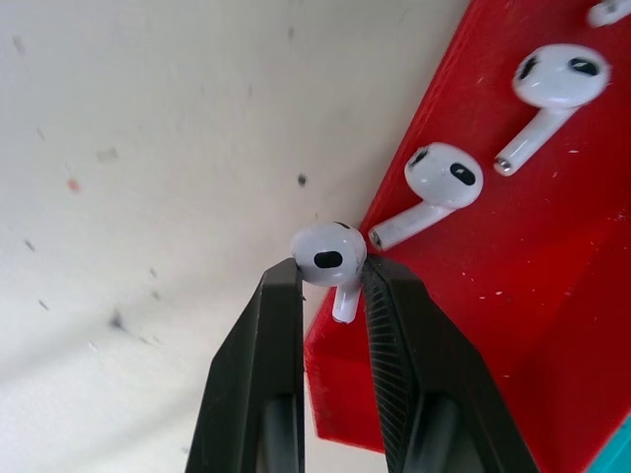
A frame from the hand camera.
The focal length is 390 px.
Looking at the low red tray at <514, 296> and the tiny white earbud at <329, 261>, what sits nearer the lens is the tiny white earbud.
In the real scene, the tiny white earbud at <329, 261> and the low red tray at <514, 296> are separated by 7.7 centimeters, point to point.
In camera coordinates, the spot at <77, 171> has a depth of 11.3 centimeters.
